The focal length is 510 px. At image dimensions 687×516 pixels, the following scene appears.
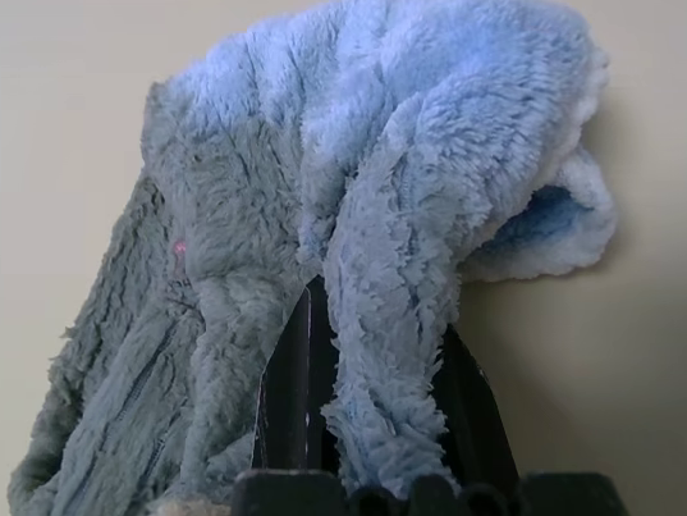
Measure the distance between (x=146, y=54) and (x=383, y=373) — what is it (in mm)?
174

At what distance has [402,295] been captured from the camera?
9.5 centimetres

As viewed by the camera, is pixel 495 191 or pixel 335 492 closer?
pixel 335 492

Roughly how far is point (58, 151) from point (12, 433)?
0.107 metres

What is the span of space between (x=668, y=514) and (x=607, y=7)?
13.2cm

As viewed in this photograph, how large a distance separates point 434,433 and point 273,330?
0.054 m

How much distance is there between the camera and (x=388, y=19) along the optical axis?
126mm

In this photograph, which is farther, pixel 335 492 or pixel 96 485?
pixel 96 485

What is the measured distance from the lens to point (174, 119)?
0.459ft

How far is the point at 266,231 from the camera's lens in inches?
5.30

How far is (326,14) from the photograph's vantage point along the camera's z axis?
13.2 cm

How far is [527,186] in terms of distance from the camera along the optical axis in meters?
0.110

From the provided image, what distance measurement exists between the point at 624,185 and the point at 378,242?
7.4 centimetres

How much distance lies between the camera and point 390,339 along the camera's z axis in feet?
0.298

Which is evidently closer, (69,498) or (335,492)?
(335,492)

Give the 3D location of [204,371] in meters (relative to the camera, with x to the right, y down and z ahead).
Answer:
(-0.034, 0.028, 0.121)

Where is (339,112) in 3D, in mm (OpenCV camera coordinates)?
(-1, -35, 122)

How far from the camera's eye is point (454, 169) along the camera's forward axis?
0.105 m

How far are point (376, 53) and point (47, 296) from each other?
13.8 cm

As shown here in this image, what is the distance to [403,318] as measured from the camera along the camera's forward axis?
0.093 metres

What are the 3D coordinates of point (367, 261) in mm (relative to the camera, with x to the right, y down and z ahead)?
(5, 1, 97)
